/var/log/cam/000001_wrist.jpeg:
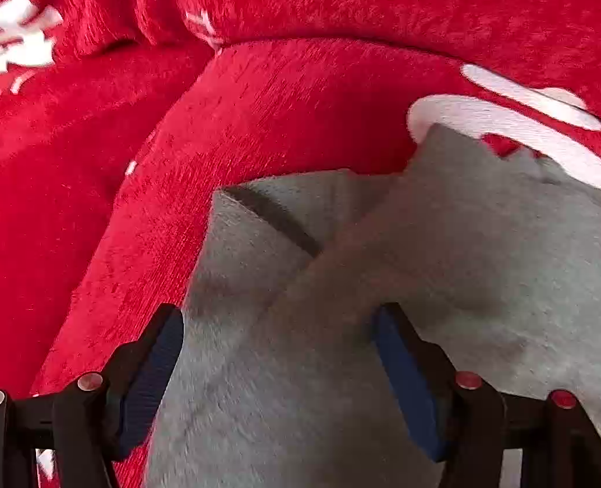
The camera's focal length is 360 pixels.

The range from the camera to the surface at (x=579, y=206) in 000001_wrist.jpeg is 13.2 centimetres.
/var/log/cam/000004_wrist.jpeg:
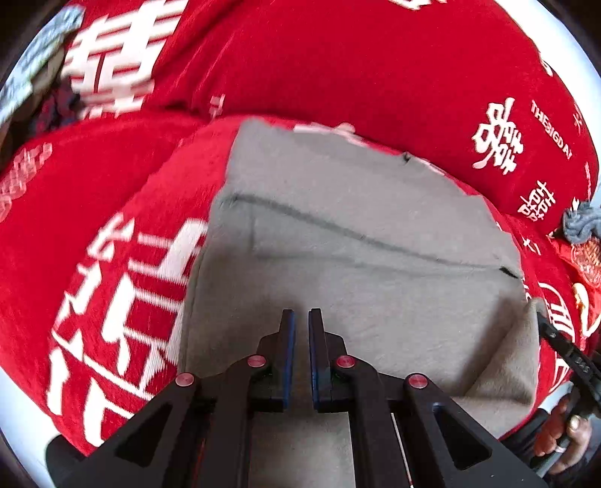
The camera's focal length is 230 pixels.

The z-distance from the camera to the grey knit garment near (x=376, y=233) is 19.2 centimetres.
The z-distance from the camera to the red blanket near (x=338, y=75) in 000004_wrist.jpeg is 29.2 centimetres.
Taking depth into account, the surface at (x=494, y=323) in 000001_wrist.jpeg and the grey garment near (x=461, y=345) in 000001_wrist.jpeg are 1.6 centimetres apart.
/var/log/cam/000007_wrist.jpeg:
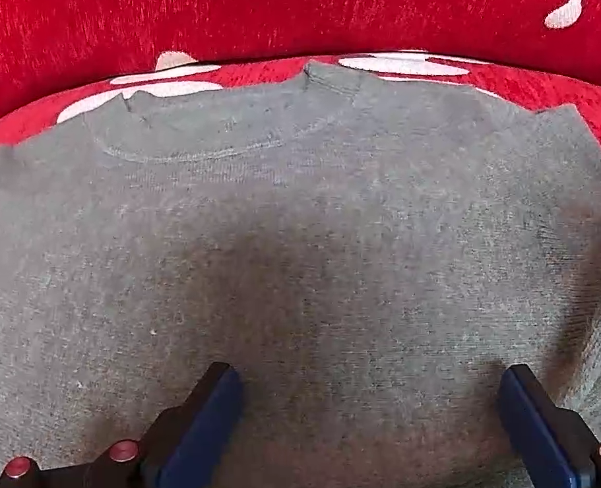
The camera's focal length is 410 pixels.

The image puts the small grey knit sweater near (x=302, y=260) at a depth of 15.4 centimetres.
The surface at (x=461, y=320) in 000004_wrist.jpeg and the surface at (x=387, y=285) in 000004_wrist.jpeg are 9.2 centimetres apart.
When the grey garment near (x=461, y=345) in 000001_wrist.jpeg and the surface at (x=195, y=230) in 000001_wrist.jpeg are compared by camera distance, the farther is the surface at (x=195, y=230) in 000001_wrist.jpeg.
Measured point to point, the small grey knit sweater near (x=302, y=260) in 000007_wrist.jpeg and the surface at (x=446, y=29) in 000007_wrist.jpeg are 23.4 centimetres apart.
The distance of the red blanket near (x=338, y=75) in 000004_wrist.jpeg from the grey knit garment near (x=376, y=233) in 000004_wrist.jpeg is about 29.4 centimetres.
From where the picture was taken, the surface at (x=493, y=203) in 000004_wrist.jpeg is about 47.3 centimetres away.
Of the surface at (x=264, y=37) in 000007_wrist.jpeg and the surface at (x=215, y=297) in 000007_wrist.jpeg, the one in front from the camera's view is the surface at (x=215, y=297) in 000007_wrist.jpeg.
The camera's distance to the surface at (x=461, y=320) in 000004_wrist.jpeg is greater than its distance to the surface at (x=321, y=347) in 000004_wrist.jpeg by 9.0 centimetres.
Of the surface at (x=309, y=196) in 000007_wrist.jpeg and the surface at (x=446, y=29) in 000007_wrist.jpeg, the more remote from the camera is the surface at (x=446, y=29) in 000007_wrist.jpeg.
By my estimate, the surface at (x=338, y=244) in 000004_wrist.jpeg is 18.3 centimetres from the camera.
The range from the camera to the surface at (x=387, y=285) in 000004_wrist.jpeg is 17.9 centimetres.
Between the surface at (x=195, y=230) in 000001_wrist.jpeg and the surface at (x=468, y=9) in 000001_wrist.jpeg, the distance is 17.5 centimetres.
